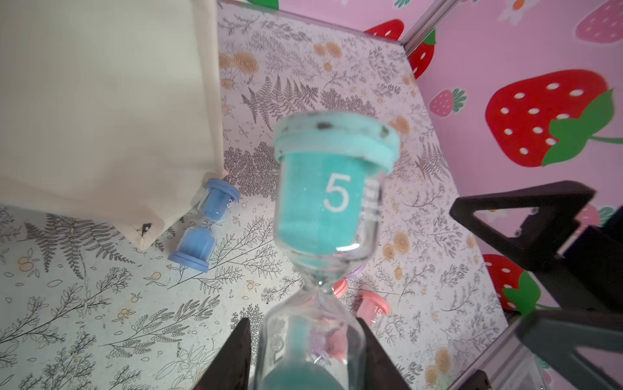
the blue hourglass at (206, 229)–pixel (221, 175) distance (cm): 7.2
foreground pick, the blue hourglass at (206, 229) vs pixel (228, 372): pixel (228, 372)
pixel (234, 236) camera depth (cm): 28.8
